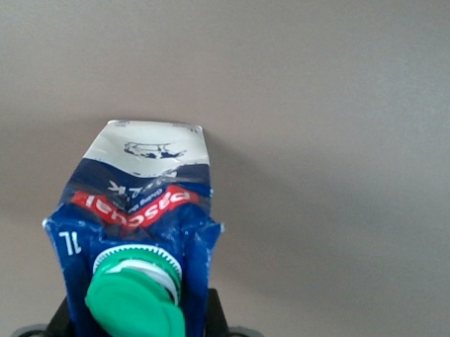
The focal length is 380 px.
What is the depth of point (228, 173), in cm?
31.8
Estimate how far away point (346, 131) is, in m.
0.31
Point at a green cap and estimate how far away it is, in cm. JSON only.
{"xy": [131, 301], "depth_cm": 11.9}
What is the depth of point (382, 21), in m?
0.28
